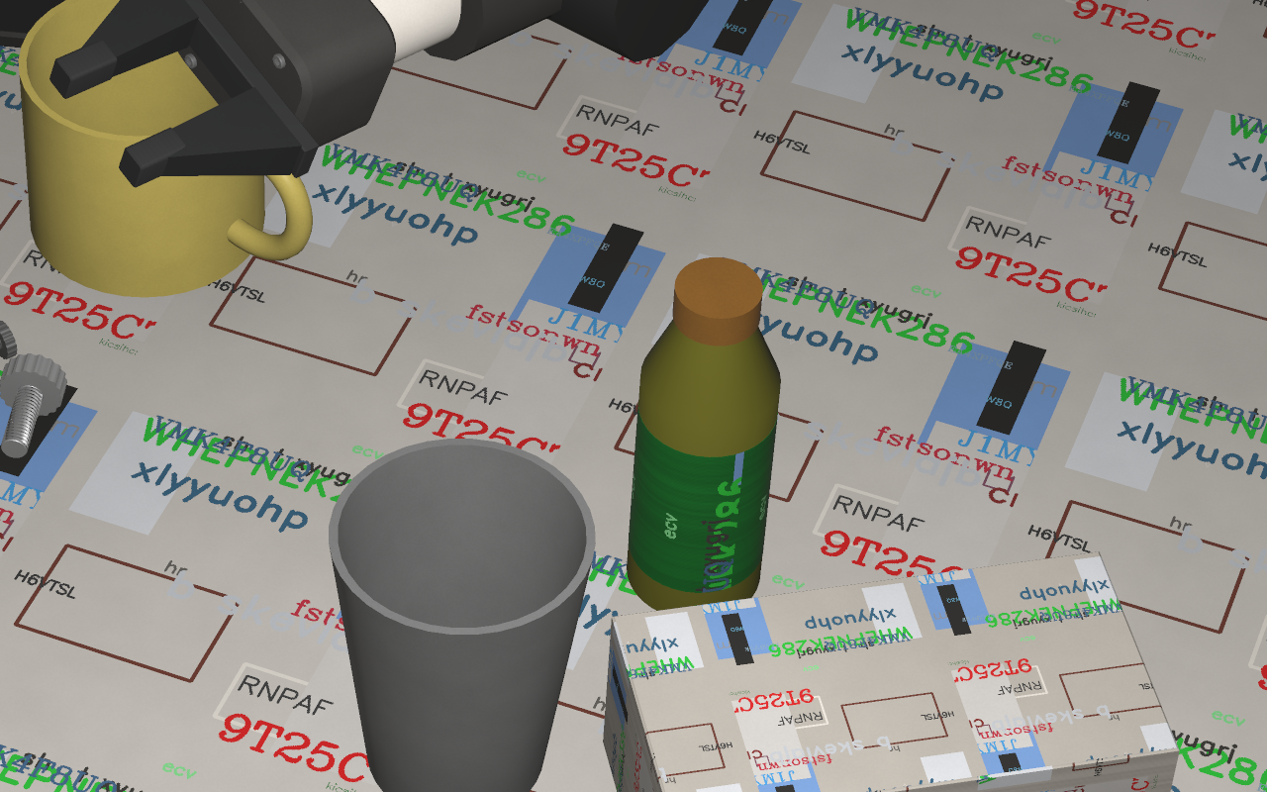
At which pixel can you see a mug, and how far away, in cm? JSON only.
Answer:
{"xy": [98, 201], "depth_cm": 156.1}

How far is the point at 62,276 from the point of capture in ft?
5.248

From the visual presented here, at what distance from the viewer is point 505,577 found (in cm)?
142.4

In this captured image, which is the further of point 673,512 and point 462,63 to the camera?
point 462,63

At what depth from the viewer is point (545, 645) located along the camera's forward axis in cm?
135.8

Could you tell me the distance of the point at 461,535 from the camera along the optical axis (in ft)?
4.649

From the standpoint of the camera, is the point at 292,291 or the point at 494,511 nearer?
the point at 494,511

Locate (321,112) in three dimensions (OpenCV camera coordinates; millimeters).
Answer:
(-101, -92, 1348)

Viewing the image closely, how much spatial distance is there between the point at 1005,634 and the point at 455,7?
0.280 meters

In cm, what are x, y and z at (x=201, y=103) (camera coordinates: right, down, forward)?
(-17.0, -11.5, 163.5)

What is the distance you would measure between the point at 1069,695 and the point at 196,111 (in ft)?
1.502

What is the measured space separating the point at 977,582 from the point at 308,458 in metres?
0.268

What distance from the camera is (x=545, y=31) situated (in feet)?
5.629

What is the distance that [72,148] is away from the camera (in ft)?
5.075

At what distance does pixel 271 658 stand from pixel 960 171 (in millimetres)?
374

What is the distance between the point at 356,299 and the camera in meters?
1.599

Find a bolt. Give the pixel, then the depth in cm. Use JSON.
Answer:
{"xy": [29, 398], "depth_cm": 153.1}

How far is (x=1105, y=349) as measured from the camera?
1600mm

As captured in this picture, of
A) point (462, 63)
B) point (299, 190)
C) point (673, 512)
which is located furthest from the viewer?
point (462, 63)
